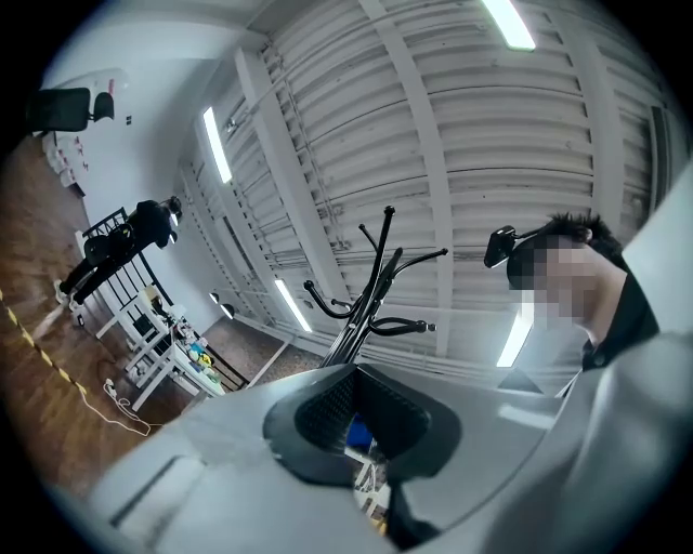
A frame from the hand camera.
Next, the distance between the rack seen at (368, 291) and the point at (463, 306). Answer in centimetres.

215.6 centimetres.

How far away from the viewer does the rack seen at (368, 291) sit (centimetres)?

34.3 centimetres.

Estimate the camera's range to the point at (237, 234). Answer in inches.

114.8 inches.

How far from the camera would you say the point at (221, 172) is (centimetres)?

160.6 centimetres.

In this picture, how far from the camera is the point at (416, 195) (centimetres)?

149.2 centimetres.

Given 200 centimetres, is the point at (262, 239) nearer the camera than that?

Nope.

